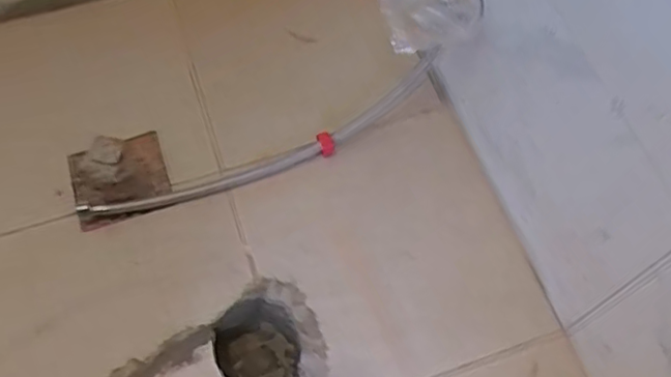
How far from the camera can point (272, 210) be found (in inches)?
29.99

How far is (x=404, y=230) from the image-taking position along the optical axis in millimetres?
766

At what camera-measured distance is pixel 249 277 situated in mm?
720

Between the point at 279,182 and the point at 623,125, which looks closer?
the point at 623,125

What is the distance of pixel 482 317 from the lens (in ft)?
2.293

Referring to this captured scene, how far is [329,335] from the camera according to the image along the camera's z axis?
70.3cm

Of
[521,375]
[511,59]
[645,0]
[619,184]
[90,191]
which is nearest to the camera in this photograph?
[645,0]

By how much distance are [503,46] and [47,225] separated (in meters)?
0.539

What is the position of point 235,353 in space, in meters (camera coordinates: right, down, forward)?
(-0.113, 0.186, 0.752)

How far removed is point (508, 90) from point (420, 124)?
0.597ft

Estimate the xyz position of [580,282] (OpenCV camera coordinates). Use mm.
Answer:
(228, 87, 620)

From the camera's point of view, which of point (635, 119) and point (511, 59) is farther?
point (511, 59)

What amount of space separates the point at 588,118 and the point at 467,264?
0.248m

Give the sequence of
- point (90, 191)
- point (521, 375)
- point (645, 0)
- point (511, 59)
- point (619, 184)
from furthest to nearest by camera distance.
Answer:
point (90, 191) > point (521, 375) > point (511, 59) > point (619, 184) > point (645, 0)

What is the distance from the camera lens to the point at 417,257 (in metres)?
0.749

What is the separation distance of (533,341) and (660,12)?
0.353 m

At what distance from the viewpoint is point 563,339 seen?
68.1 centimetres

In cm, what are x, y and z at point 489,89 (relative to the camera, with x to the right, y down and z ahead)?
(15.3, -9.9, 66.4)

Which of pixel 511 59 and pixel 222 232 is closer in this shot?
pixel 511 59

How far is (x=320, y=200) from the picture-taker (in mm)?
768

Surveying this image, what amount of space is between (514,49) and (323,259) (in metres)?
0.306

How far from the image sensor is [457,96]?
737 millimetres

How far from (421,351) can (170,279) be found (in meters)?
0.287
